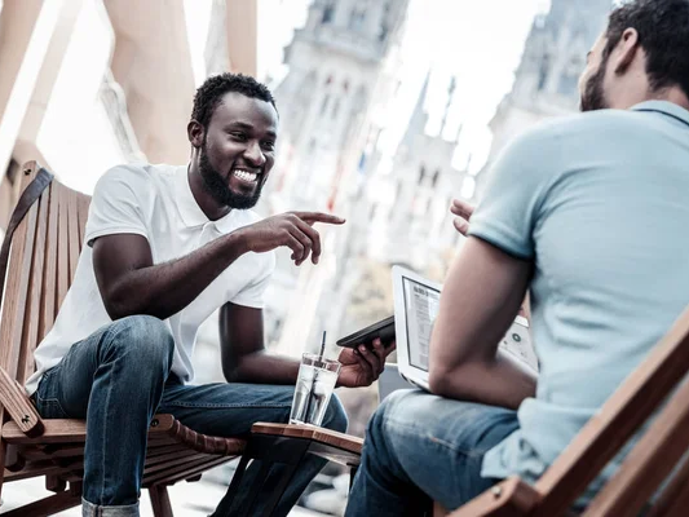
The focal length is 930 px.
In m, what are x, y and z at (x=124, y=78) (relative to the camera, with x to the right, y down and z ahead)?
(-1.80, -1.48, 7.66)

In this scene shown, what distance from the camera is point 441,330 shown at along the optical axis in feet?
3.80

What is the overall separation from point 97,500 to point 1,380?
1.51 feet

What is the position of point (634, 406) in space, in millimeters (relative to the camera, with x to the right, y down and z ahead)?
(247, 126, 789)

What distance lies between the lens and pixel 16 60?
171 inches

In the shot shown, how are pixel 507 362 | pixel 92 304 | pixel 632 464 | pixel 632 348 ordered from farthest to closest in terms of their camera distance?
pixel 92 304, pixel 507 362, pixel 632 348, pixel 632 464

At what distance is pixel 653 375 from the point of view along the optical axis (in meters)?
0.78

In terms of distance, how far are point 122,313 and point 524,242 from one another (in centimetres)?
115

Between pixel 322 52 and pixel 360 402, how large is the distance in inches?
1011

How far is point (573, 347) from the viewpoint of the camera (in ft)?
3.45

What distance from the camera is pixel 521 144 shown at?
1135 mm

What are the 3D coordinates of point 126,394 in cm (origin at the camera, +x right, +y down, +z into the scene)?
(-41, 26, 175)

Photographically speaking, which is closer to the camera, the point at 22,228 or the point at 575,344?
the point at 575,344

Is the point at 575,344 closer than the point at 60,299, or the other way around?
the point at 575,344

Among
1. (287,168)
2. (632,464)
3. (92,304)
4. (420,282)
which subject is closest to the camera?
(632,464)

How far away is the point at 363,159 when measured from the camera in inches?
2266

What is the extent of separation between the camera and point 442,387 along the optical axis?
1.18 meters

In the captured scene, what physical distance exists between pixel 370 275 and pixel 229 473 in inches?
1544

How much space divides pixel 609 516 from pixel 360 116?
5334 centimetres

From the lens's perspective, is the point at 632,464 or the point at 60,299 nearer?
the point at 632,464

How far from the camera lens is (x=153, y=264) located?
210 cm

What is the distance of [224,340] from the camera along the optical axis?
97.6 inches

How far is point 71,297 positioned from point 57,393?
0.30 m
